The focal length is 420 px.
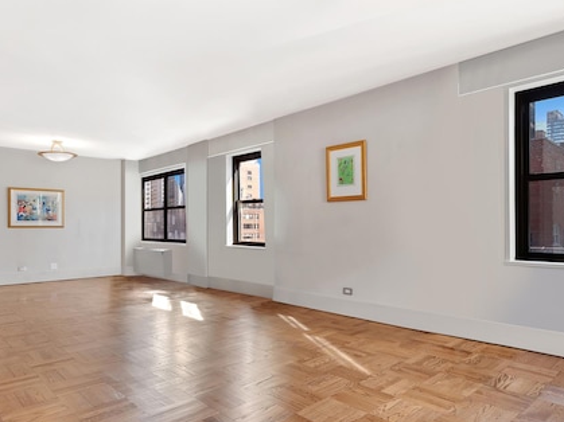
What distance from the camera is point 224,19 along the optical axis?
301 centimetres

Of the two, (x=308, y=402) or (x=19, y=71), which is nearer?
(x=308, y=402)

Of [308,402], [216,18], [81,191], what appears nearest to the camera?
[308,402]

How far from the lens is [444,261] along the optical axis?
12.3 ft

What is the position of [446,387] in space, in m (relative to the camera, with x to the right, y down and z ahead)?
(0.99, 1.07, 2.48)

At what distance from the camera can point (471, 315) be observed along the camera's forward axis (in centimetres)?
354

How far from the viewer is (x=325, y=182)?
496 cm

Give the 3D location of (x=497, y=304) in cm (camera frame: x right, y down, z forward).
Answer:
(177, 77, 340)

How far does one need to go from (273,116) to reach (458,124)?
2505mm

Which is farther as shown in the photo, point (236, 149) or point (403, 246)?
point (236, 149)

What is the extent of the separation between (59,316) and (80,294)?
5.12 feet

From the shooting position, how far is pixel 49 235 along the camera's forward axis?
7.91 m

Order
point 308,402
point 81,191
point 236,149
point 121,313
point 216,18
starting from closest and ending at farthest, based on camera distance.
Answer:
point 308,402 → point 216,18 → point 121,313 → point 236,149 → point 81,191

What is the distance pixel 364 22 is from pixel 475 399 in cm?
254

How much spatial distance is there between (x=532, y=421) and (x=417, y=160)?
2.50m

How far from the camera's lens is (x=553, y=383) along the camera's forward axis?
2.52 metres

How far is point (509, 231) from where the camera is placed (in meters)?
3.37

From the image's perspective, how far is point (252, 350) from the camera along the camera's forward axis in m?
3.31

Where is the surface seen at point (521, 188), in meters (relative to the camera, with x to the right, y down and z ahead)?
(1.94, -0.18, 3.39)

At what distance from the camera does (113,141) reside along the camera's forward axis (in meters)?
7.02

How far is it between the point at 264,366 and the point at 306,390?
20.3 inches

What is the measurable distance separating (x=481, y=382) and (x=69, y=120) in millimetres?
5560
